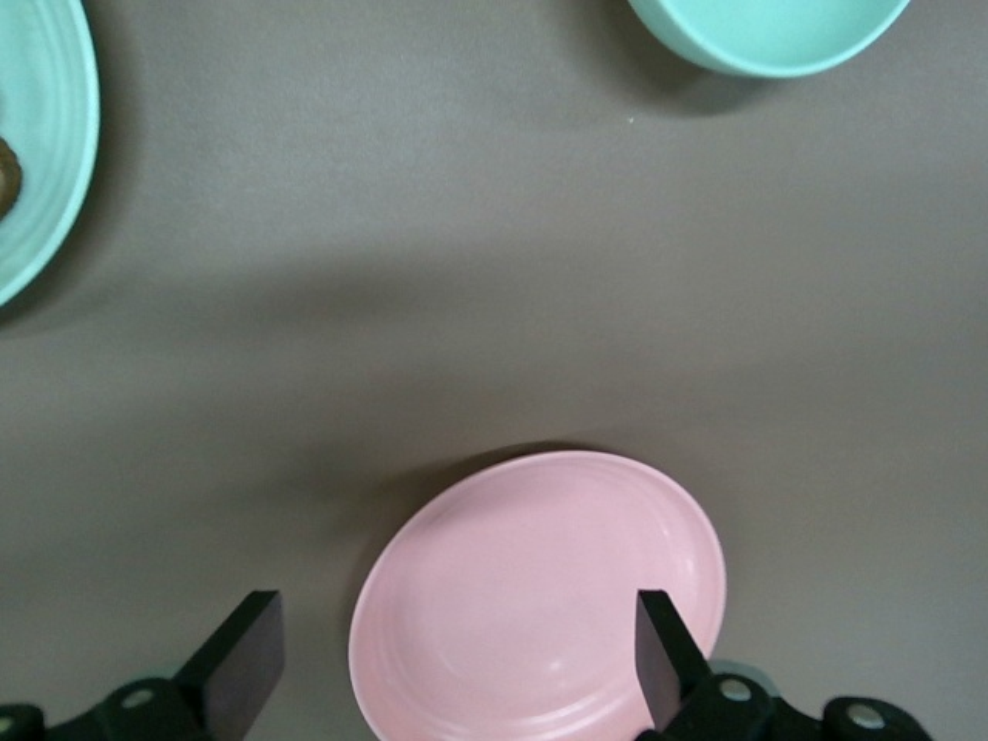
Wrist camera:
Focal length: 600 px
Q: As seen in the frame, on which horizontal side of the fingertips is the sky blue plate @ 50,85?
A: left
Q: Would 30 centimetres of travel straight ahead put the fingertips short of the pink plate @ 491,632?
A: No.
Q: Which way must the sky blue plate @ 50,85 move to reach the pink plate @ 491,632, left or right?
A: right
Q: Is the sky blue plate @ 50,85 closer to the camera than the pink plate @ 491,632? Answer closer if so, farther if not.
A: closer
